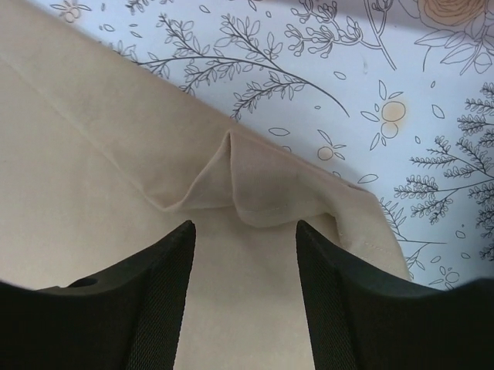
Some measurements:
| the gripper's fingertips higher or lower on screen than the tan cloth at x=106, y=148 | Lower. |
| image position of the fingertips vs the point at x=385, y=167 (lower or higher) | Lower. |
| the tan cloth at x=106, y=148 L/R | Left. |
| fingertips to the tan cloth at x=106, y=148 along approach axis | 45mm. |
